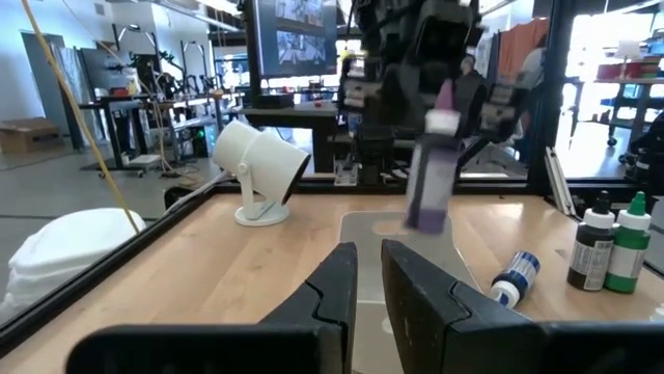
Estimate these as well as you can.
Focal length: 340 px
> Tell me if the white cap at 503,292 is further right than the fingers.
yes
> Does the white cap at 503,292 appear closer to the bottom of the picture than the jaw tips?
yes
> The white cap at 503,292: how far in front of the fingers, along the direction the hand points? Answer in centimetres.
around 21.2cm
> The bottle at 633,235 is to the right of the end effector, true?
yes
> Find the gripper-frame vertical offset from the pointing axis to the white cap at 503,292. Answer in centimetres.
down by 17.5cm
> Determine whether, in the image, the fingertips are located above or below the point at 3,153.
below
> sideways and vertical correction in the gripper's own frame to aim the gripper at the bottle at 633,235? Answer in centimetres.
right by 32.6cm, down by 11.9cm
